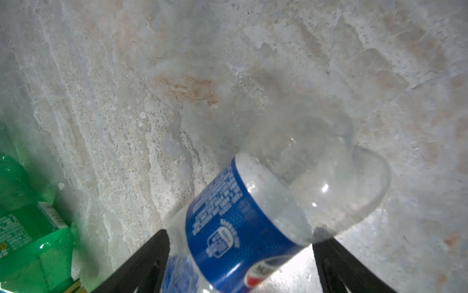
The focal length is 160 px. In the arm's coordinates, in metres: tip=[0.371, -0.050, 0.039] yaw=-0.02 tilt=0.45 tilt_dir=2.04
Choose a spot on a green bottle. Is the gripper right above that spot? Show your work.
Green bottle: pixel (49, 238)
Where the gripper would land: (238, 238)
Error right in the picture ≈ -0.170 m
Error up in the picture ≈ -0.027 m
Picture right, in the arm's axes = (cos(yaw), sin(yaw)) = (cos(-0.02), sin(-0.02)) = (1.000, -0.020)
Picture up, in the arm's axes = (-sin(yaw), cos(yaw)) = (0.020, 1.000)
Move = error right × picture right + error up × picture up = -0.170 × (1.000, -0.020) + (-0.027) × (0.020, 1.000) = (-0.171, -0.024) m
Target = tip + move = (0.371, -0.050) + (-0.171, -0.024) = (0.200, -0.074) m
Distance to move = √((-0.171)² + (-0.024)²) = 0.173 m
Lined up (within 0.02 m)? 0.173 ≥ 0.02, so no
